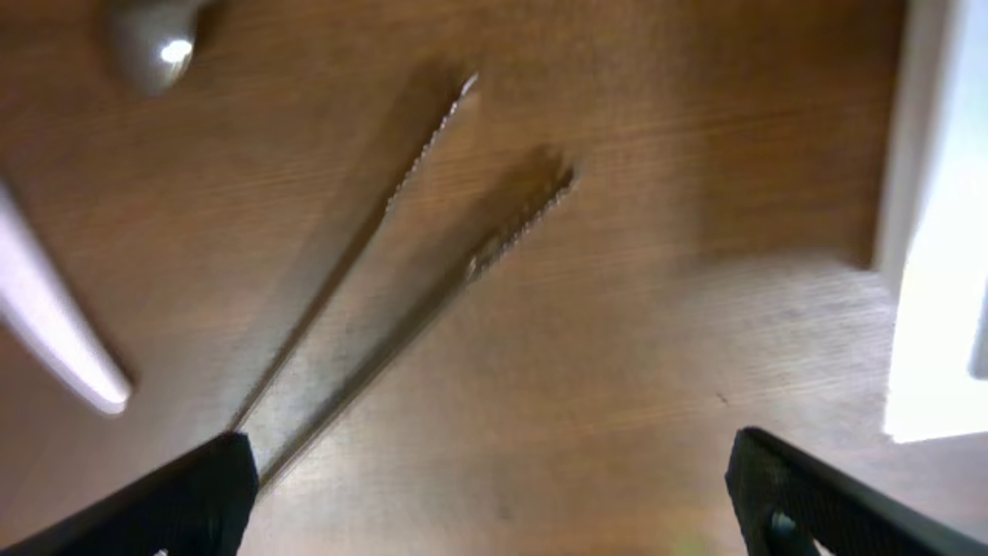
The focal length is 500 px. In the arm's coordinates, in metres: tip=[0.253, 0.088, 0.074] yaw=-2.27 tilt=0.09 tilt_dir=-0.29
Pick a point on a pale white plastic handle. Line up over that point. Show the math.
Pale white plastic handle: pixel (42, 315)
Where the gripper would land: (502, 283)
Offset right in the picture ≈ -0.168 m
Offset up in the picture ≈ -0.015 m
Picture right, in the arm's axes = (cos(yaw), sin(yaw)) = (cos(-2.27), sin(-2.27)) = (-0.644, -0.765)
Picture up, in the arm's axes = (-sin(yaw), cos(yaw)) = (0.765, -0.644)
Move = offset right * picture right + offset up * picture up = -0.168 * (-0.644, -0.765) + (-0.015) * (0.765, -0.644) = (0.097, 0.138) m
Goal = tip + move = (0.253, 0.088) + (0.097, 0.138) = (0.350, 0.226) m
Distance to move = sqrt(0.097^2 + 0.138^2) = 0.169 m
Lined up before the move (within 0.02 m)? 0.169 >= 0.02, so no
